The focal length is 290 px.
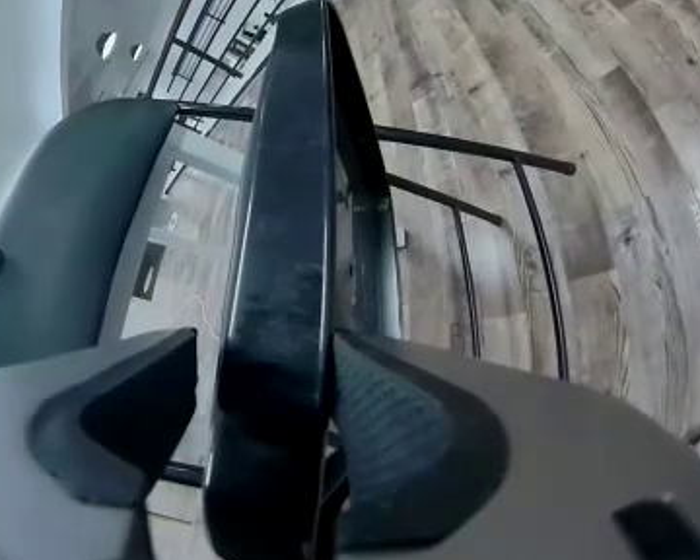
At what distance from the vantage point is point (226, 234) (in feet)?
6.556

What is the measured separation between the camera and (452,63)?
33.20 inches

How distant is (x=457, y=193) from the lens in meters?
0.812

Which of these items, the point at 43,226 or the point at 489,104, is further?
the point at 489,104

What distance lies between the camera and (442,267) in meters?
0.825

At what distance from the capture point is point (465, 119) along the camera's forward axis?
80.5cm

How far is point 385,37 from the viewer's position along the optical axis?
3.573ft

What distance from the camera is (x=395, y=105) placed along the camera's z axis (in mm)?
1013

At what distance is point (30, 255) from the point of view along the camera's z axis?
9.52 inches

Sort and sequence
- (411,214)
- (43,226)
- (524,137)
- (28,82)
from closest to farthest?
(43,226), (524,137), (411,214), (28,82)

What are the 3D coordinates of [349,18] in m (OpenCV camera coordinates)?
(0.099, -1.529, 1.336)

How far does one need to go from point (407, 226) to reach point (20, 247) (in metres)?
0.928

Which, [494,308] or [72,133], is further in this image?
[494,308]

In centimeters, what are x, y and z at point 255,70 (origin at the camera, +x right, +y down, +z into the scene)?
(-84.9, -205.1, 229.4)

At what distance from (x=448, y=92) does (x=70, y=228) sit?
107.2cm

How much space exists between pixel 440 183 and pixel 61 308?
3.025ft

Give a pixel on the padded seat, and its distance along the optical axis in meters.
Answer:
(67, 228), 0.271 meters

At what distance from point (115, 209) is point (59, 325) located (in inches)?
7.16
